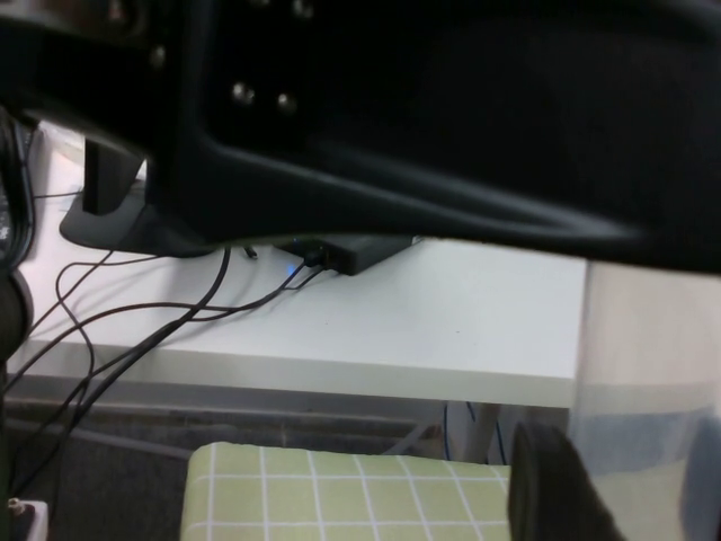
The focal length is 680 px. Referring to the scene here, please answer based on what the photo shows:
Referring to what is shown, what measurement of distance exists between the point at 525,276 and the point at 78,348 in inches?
19.23

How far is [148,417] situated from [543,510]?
1684 mm

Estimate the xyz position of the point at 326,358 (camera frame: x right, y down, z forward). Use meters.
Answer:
(-0.022, 0.066, 0.564)

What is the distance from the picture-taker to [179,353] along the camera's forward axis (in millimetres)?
547

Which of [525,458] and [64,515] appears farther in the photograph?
[64,515]

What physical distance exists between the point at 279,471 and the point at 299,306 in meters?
0.150

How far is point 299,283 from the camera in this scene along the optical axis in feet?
2.236

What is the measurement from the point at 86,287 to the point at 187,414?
1106 millimetres

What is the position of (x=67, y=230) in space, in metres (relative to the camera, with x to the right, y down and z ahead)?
(-0.294, -0.050, 0.706)

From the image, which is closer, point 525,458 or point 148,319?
point 525,458

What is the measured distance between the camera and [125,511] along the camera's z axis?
4.666 feet

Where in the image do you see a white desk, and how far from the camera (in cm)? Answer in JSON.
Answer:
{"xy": [394, 327], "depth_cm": 63.0}

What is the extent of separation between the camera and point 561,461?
9.6 centimetres

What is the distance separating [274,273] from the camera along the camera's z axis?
70.0 cm

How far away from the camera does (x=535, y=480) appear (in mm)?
91

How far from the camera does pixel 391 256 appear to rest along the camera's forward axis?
782mm

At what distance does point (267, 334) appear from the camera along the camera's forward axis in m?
0.588

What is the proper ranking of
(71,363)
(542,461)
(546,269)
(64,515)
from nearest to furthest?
(542,461) → (71,363) → (546,269) → (64,515)
